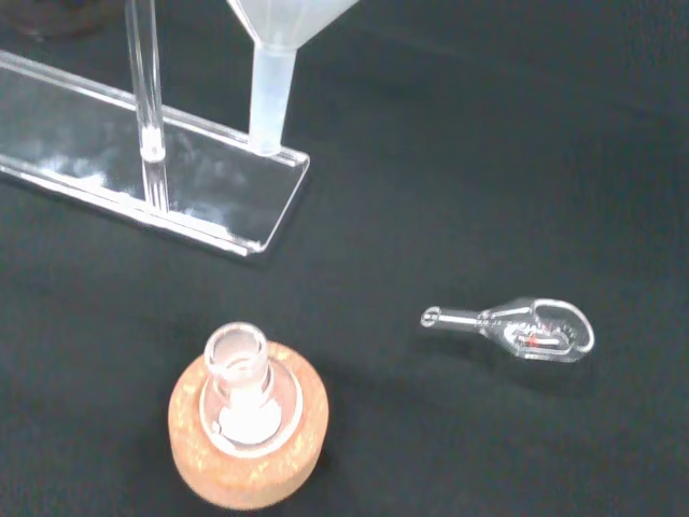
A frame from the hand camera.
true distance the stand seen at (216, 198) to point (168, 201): 31 mm
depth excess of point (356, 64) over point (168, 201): 130 mm
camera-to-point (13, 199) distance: 420 mm
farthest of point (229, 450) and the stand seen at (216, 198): the stand seen at (216, 198)
